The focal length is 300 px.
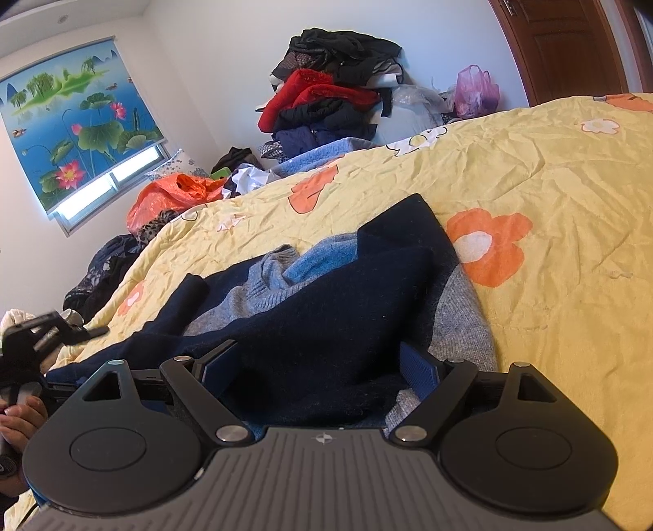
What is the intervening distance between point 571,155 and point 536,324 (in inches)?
8.78

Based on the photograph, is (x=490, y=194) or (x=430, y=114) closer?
(x=490, y=194)

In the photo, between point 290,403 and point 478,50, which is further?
point 478,50

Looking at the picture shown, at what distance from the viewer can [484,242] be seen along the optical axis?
195 mm

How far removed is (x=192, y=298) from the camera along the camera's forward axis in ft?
1.05

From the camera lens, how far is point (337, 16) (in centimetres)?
157.0

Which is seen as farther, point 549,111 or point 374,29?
point 374,29

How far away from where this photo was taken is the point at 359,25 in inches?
62.06

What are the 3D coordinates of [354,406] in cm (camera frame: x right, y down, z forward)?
(1.3, 5.3, 11.4)

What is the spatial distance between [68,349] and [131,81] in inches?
101.93

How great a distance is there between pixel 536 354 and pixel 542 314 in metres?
0.03

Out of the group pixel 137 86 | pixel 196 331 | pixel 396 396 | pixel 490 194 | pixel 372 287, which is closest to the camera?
pixel 396 396

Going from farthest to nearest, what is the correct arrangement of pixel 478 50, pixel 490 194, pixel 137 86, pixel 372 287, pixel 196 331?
pixel 137 86 → pixel 478 50 → pixel 196 331 → pixel 490 194 → pixel 372 287

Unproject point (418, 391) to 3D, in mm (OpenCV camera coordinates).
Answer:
(36, 43, 103)

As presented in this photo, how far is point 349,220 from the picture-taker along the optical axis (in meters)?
0.34

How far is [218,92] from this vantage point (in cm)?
229.0

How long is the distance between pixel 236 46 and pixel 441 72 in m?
1.64

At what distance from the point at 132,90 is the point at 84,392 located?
2.94 meters

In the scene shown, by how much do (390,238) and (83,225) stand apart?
7.504 feet

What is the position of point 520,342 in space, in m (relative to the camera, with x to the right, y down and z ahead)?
(0.096, 0.033, 0.124)

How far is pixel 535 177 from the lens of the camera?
22.0 centimetres

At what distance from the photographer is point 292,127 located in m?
1.50

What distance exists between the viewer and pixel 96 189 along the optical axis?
1734 millimetres
